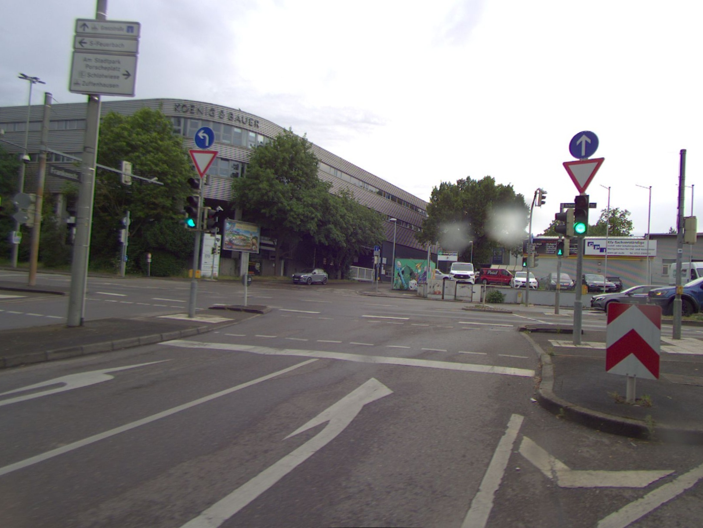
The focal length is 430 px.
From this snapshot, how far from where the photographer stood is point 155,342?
8.03 meters

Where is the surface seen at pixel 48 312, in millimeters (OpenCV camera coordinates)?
(-7757, 1196, 11531)

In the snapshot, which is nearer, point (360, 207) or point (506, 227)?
point (360, 207)

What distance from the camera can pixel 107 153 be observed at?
131 feet

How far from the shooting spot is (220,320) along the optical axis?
35.3 feet

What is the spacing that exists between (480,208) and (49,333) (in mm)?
65155

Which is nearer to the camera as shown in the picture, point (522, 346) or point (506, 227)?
point (522, 346)

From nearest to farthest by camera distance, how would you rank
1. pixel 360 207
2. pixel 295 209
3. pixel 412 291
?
pixel 412 291, pixel 295 209, pixel 360 207

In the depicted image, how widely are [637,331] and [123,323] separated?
356 inches

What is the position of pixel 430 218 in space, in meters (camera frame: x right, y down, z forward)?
(12.93, -7.19, 69.96)

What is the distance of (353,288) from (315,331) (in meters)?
25.4

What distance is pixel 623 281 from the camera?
42.3 m

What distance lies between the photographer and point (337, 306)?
16060 millimetres

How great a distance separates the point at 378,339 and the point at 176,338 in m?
3.95

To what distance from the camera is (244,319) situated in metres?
11.1

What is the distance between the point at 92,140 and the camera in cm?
886

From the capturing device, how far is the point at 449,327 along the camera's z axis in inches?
421

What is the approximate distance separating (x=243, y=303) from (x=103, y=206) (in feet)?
115

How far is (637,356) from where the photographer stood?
4.41 m

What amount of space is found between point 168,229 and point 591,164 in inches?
1459

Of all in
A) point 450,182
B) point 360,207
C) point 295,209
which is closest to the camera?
point 295,209

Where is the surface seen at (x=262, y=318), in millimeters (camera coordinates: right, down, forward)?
(-2342, 1383, 11621)
